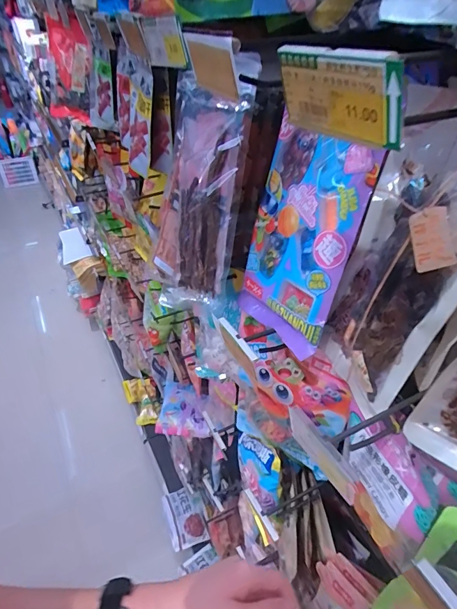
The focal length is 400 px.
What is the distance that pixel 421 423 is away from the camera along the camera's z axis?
36.1 centimetres

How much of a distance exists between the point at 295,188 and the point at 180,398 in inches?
28.44

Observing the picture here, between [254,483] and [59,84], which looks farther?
[59,84]

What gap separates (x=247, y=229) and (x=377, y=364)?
0.903 ft

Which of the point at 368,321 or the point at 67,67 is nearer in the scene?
the point at 368,321

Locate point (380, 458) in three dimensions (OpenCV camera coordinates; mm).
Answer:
(162, 165, 422)

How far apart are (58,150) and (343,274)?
192.7cm

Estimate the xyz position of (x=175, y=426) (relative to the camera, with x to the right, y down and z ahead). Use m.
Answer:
(-0.127, 0.290, 0.942)

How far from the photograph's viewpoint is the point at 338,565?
1.818ft

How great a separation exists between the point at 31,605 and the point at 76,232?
6.508ft

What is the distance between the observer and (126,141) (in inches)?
29.72

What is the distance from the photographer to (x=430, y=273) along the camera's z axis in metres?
0.315

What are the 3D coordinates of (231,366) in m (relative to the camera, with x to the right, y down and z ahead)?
(0.005, 0.107, 0.687)

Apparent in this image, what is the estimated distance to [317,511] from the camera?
0.640 metres

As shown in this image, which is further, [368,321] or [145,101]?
[145,101]

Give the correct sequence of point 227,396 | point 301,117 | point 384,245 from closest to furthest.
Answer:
point 301,117 → point 384,245 → point 227,396

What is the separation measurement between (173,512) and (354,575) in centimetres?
98.3

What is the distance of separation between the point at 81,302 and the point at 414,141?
2.224 m

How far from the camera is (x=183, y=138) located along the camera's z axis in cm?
48.7

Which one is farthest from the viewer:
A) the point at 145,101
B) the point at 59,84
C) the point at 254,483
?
the point at 59,84

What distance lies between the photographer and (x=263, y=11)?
0.382m

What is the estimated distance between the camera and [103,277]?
2.036 m

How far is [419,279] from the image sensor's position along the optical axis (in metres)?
0.322
